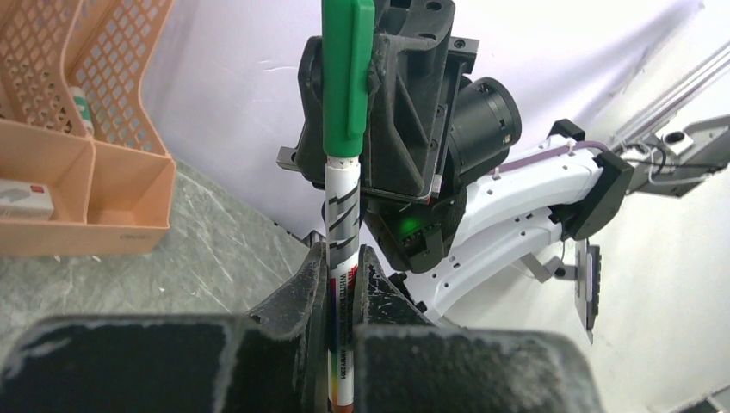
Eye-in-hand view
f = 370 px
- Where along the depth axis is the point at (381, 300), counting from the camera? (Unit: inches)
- 3.4 inches.
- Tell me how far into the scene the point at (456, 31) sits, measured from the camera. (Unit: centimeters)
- 64.5 centimeters.
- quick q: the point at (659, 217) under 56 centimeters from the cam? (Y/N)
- N.
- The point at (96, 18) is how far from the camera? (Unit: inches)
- 19.0 inches.
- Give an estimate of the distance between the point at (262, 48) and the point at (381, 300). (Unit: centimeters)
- 58.0 centimeters.
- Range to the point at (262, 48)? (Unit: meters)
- 0.574 meters.
